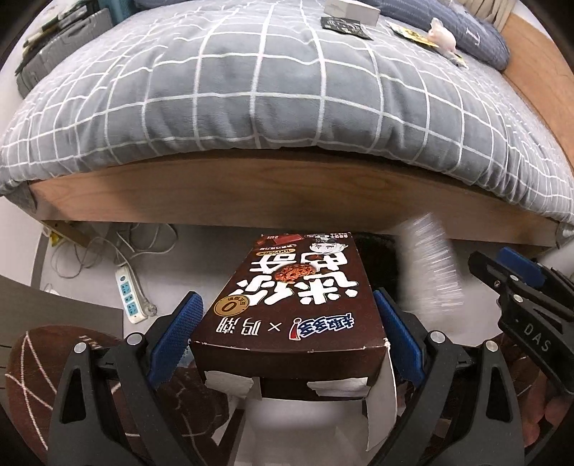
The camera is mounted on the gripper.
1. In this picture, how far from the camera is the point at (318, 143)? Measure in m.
0.164
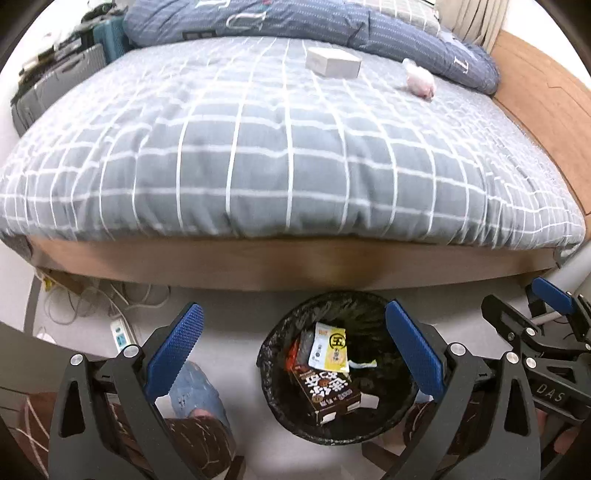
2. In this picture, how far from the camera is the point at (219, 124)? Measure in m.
0.177
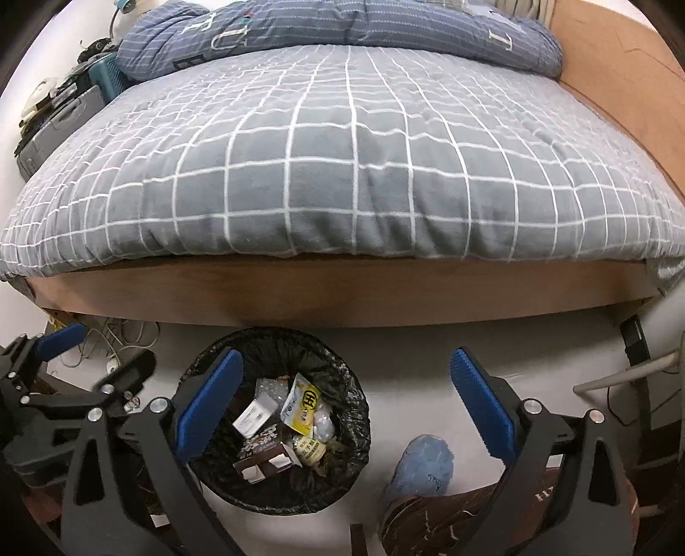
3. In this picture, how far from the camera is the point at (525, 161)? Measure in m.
0.194
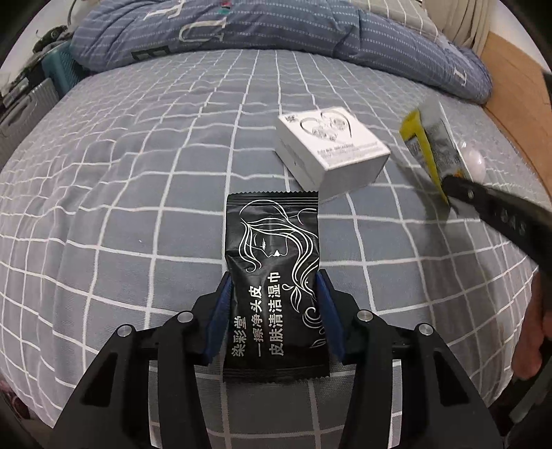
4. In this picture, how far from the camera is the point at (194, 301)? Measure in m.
0.118
